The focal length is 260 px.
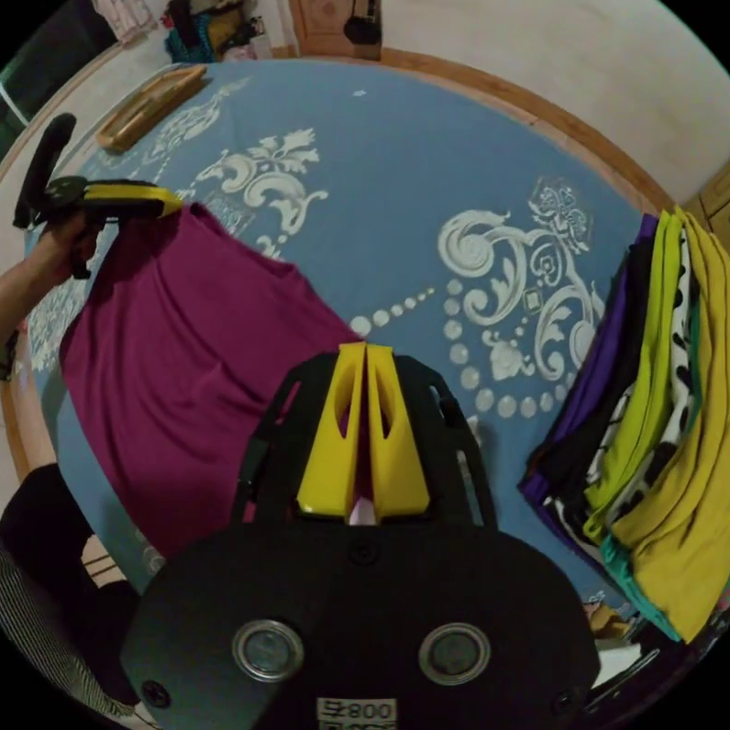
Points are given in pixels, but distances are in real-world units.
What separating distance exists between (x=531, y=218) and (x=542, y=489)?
1.192 feet

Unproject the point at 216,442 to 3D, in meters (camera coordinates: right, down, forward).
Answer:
(-0.172, 0.091, 0.265)

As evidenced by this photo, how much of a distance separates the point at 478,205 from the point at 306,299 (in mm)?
277

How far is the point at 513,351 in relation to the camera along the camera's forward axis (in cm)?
27.4

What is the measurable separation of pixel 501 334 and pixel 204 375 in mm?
355

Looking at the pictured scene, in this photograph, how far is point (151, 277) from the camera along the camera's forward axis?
30.7cm

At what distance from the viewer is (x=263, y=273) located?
0.953ft

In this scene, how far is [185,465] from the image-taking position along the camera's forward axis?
0.26 m

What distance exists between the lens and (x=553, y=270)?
0.944 ft

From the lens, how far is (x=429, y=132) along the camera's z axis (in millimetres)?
336

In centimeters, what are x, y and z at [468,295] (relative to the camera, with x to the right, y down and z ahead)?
(12.3, -8.2, 28.8)

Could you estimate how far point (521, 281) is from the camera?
287 mm

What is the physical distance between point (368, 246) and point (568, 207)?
0.36 m

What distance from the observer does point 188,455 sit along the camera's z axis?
26.4cm

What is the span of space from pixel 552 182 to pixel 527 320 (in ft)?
0.98

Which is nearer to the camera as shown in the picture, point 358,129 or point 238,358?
point 238,358

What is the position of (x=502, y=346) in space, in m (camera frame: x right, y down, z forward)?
(0.159, -0.021, 0.275)

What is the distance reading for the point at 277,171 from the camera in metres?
0.34

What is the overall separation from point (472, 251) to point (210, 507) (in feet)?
1.51

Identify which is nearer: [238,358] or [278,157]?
[238,358]
